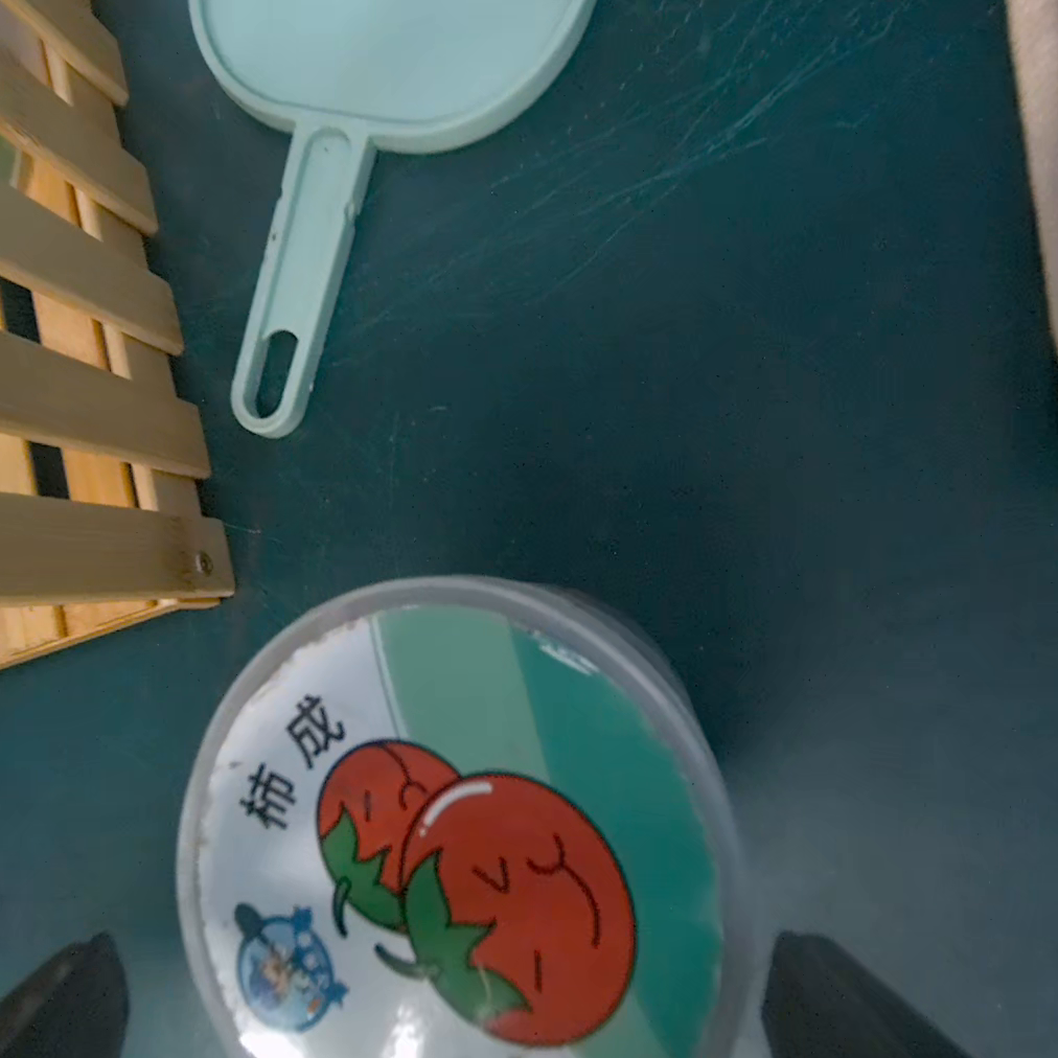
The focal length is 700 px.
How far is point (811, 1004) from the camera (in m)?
0.092
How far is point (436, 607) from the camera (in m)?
0.100
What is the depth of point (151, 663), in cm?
21.6
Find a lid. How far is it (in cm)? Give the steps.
Location: (459, 877)
Edge pixels: (186, 938), (736, 865)
Apparent size = sqrt((736 - 186)^2 + (938 - 865)^2) = 555 px
Real size: about 8.2 cm
Distance = focal length * real size / apparent size = 700 * 8.2 / 555 = 10.3 cm
